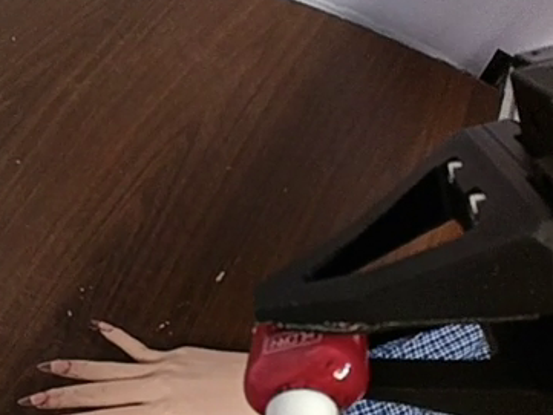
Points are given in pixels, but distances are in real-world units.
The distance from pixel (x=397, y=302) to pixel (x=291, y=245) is 32 centimetres.
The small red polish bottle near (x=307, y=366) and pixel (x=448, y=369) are 4 centimetres apart.
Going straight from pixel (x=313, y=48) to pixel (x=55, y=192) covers 32 centimetres.
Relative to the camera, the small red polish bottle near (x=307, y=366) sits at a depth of 12 centimetres.
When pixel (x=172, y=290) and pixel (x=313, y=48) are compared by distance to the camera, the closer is pixel (x=172, y=290).
